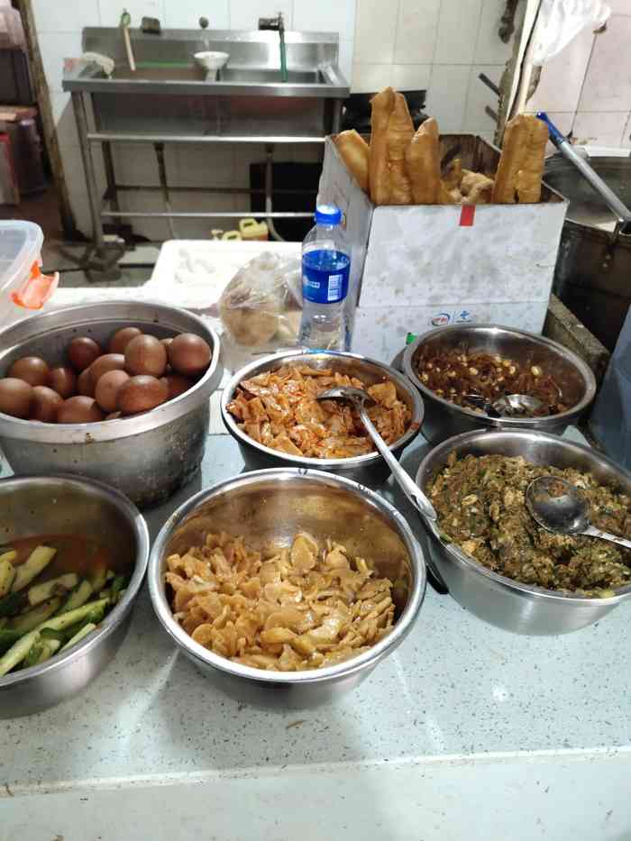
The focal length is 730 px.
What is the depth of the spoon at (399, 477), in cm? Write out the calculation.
Opposite edges: (324, 390), (447, 591)
Real size across the line of sight ~ 23.8 cm
Apparent size = sqrt((447 - 324)**2 + (591 - 390)**2) = 236 px
Depth = focal length * real size / apparent size = 730 * 23.8 / 236 = 73.6 cm
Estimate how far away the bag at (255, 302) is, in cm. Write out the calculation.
Opposite edges: (261, 253), (261, 352)
Real size across the line of sight ~ 14.4 cm
Apparent size = 352 - 253 = 99 px
Depth = focal length * real size / apparent size = 730 * 14.4 / 99 = 106.2 cm
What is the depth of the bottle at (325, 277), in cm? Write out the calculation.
Opposite edges: (327, 204), (324, 350)
Real size across the line of sight ~ 19.6 cm
Apparent size = sqrt((327 - 324)**2 + (350 - 204)**2) = 146 px
Depth = focal length * real size / apparent size = 730 * 19.6 / 146 = 98.0 cm
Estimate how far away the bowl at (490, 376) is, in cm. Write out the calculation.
Opposite edges: (413, 385), (591, 370)
Real size across the line of sight ~ 21.7 cm
Apparent size = sqrt((591 - 413)**2 + (385 - 370)**2) = 179 px
Depth = focal length * real size / apparent size = 730 * 21.7 / 179 = 88.5 cm
